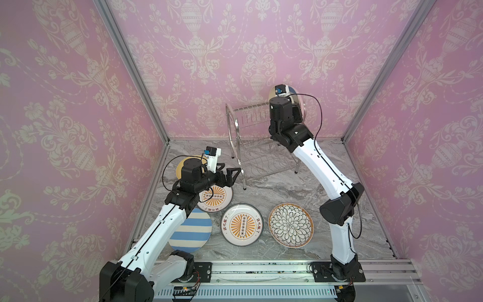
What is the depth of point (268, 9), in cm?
72.9
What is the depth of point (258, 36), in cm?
80.7
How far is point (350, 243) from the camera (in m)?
0.610
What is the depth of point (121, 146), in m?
0.842
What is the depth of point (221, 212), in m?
0.916
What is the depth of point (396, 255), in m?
0.838
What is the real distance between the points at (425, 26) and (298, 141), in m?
0.728
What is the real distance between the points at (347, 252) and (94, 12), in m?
1.236
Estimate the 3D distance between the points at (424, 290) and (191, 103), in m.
1.336
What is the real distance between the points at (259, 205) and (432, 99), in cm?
81.7
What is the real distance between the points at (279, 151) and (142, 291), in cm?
93.6
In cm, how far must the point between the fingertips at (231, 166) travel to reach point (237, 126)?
16.5
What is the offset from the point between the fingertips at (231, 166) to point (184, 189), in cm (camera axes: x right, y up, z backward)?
-14.0, -6.3, 16.2
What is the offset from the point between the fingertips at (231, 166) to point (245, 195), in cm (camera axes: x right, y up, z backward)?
5.5, -16.3, -21.5
